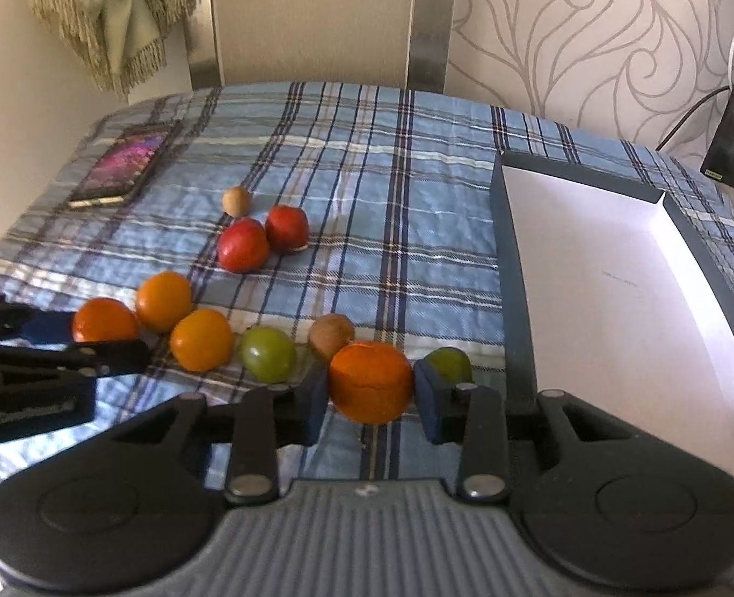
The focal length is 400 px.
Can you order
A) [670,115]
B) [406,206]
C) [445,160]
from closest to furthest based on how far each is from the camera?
[406,206]
[445,160]
[670,115]

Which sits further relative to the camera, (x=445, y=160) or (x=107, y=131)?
(x=107, y=131)

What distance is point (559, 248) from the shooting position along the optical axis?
0.885 ft

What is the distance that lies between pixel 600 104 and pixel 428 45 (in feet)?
0.970

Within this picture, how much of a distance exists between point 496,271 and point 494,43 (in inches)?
16.38

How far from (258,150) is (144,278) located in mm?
179

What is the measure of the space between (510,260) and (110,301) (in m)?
0.227

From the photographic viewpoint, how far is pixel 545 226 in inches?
11.24

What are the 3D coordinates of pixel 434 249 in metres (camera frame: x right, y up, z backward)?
(0.046, 0.033, -0.268)

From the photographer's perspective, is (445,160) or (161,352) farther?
(445,160)

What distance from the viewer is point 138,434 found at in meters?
0.069

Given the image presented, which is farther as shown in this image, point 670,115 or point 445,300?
point 670,115

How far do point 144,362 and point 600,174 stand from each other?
362 mm

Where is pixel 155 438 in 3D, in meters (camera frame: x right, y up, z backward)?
(-0.044, -0.030, -0.072)

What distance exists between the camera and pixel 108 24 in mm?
339

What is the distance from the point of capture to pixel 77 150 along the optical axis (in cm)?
41.1

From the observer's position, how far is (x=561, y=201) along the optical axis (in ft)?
0.986

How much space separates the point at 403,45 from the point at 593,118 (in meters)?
0.326

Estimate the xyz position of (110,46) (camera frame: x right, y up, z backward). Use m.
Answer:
(-0.340, 0.324, -0.365)

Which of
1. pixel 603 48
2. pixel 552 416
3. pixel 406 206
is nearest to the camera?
pixel 552 416

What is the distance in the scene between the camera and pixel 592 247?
274 millimetres

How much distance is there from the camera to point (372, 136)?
14.93 inches

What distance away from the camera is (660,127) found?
0.488m
